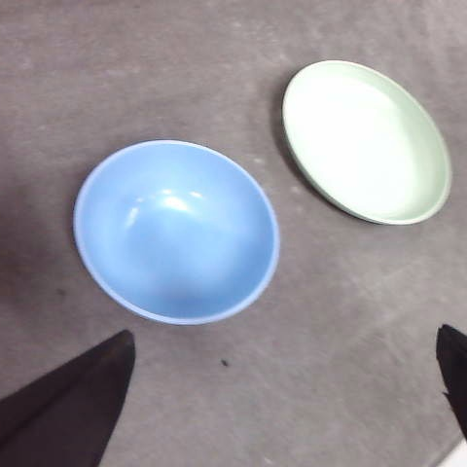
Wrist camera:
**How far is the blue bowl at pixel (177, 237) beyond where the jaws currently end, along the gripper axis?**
approx. 0.219 m

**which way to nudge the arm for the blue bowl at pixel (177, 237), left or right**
left

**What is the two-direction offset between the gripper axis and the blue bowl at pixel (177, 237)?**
left by 0.088 m / down by 0.054 m

